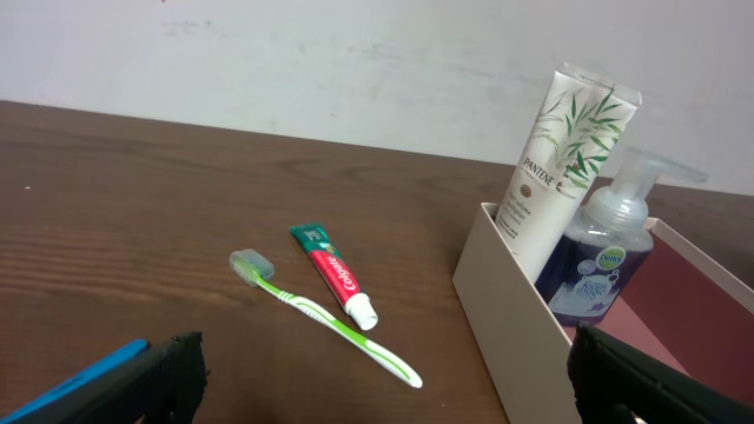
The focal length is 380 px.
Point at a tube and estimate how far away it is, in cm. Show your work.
Pixel: (590, 105)
Edge pixels: (506, 242), (603, 78)
Span in pixels = √((603 − 506)² + (242 − 78)²) = 191 px
Actual span ≈ 12.6 cm
Distance = focal length × actual span / span in pixels = 380 × 12.6 / 191 = 25.1 cm
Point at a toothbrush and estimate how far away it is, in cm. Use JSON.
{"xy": [252, 266], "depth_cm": 32.6}
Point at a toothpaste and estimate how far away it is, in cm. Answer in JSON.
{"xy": [310, 234], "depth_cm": 37.6}
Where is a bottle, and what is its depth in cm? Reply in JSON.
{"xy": [606, 243], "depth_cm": 29.8}
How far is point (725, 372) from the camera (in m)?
0.30
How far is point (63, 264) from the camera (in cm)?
30.7
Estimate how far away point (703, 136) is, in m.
0.66
